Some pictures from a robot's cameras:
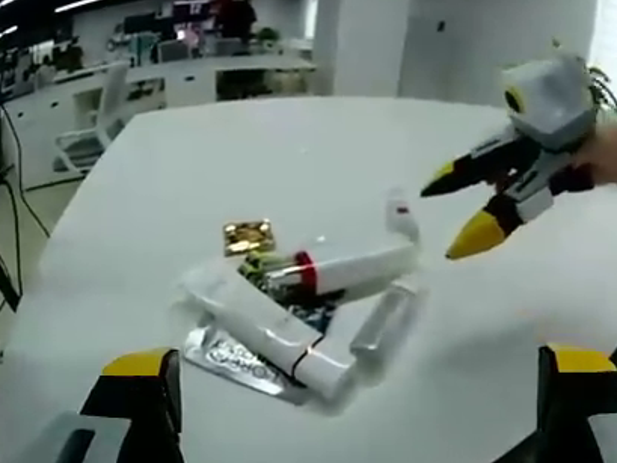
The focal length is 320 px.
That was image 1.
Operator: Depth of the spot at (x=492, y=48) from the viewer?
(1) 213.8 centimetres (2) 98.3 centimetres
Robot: (1)
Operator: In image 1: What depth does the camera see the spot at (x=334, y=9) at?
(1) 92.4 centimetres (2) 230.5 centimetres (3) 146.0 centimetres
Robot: (2)
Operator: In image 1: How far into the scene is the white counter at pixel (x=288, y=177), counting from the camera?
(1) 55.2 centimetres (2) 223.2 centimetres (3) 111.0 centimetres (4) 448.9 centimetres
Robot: (1)
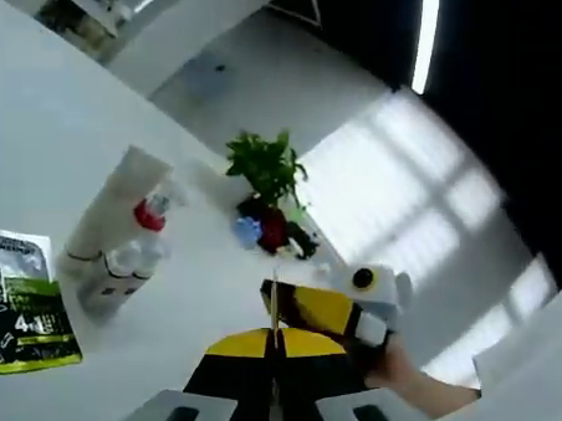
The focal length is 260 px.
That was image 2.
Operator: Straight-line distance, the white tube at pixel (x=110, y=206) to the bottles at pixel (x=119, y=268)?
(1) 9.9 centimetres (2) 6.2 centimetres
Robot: (2)
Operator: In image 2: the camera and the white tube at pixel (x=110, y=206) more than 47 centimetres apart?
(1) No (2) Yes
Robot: (1)
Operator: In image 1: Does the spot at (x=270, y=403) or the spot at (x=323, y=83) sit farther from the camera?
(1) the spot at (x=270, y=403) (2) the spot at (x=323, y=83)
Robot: (2)
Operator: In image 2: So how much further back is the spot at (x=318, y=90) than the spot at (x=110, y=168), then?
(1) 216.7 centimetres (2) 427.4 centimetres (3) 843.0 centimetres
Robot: (1)
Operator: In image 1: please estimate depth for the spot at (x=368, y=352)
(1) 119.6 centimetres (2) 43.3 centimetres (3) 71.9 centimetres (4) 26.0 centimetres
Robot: (4)
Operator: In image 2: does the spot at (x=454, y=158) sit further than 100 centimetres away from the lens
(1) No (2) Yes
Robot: (2)
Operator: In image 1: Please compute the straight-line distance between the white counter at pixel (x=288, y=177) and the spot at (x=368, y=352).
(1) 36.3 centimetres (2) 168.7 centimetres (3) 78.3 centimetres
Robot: (1)
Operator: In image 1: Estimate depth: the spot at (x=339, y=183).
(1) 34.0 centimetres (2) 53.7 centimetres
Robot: (2)
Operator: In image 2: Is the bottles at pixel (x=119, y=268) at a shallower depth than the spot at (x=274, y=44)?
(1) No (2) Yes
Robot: (2)
